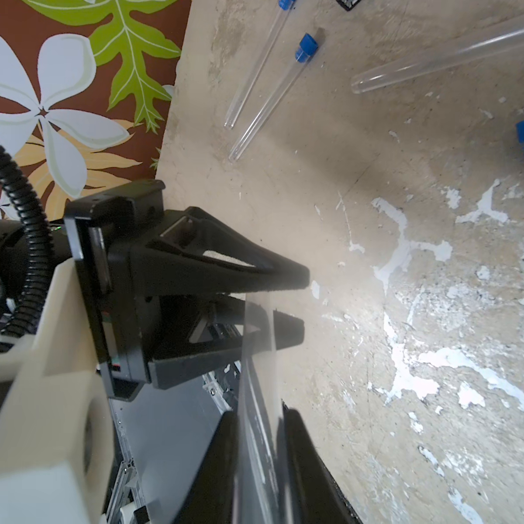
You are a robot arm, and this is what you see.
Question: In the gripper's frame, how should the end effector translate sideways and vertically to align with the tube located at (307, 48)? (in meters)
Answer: right: 0.046 meters; up: 0.133 meters

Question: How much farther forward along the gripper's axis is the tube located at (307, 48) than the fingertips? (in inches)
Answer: approximately 10.9 inches

